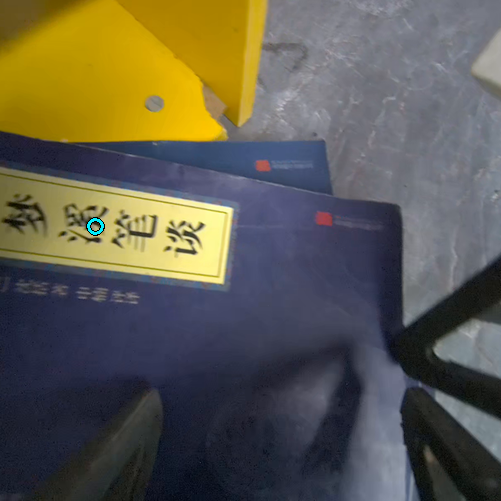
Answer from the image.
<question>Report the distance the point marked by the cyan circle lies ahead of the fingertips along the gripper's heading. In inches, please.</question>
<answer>About 1.8 inches.</answer>
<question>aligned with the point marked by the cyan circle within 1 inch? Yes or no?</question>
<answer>No.</answer>
